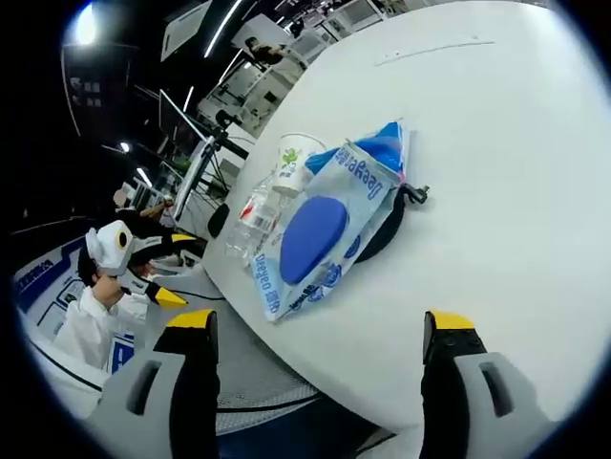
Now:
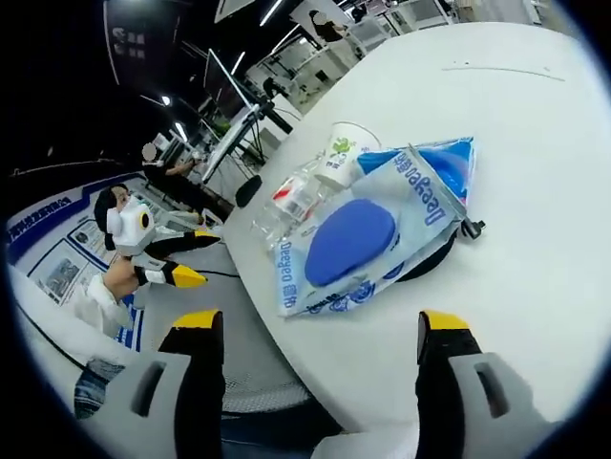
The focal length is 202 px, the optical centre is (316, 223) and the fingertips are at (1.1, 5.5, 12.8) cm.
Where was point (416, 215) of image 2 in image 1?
[360, 195]
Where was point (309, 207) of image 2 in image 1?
[274, 218]
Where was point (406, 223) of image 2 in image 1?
[353, 204]
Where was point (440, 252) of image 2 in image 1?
[390, 222]
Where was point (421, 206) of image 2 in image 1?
[363, 186]
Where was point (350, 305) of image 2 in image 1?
[325, 291]
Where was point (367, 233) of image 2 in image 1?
[324, 223]
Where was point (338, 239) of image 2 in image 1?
[302, 236]
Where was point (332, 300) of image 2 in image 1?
[309, 293]
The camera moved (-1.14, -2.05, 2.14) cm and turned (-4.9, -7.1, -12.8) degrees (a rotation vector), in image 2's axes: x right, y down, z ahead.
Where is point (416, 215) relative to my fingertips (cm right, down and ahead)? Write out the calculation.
In image 1: (360, 195)
Lens distortion: small
Corrected for the turn = (360, 195) rotated by (4.9, 7.1, 12.8) degrees = (395, 190)
Disparity in y = 190 - 215 = -25 px
Pixels from centre = 190 - 223 = -33 px
Depth = (focal length · move down - pixels from centre · move ahead) / disparity = (202 · (-2.05) - (-33) · 2.14) / (-25) = (-414.1 - (-70.62)) / (-25) = -343.48 / (-25) = 13.7 cm
Right of the camera ≈ 7.5 cm
Down from the camera ≈ -0.6 cm
Offset = (right, down, depth) - fingertips = (7.5, -0.6, 13.7) - (1.1, 5.5, 12.8) = (6.4, -6.1, 0.9) cm
Would closing now pinch that exact spot? no
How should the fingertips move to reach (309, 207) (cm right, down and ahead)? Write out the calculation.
In image 1: (274, 218)
Lens distortion: small
Corrected for the turn = (274, 218) rotated by (4.9, 7.1, 12.8) degrees = (303, 195)
Disparity in y = 195 - 207 = -12 px
Pixels from centre = 195 - 223 = -28 px
Depth = (focal length · move down - pixels from centre · move ahead) / disparity = (202 · (-2.05) - (-28) · 2.14) / (-12) = (-414.1 - (-59.92)) / (-12) = -354.18 / (-12) = 29.5 cm
Right of the camera = (x - centre x) · depth / focal length = (309 - 316) · 29.5 / 202 = -1.0 cm
Down from the camera = (y - centre y) · depth / focal length = (207 - 223) · 29.5 / 202 = -2.3 cm
Offset = (right, down, depth) - fingertips = (-1.0, -2.3, 29.5) - (1.1, 5.5, 12.8) = (-2.1, -7.8, 16.7) cm
Would closing now pinch that exact spot? no
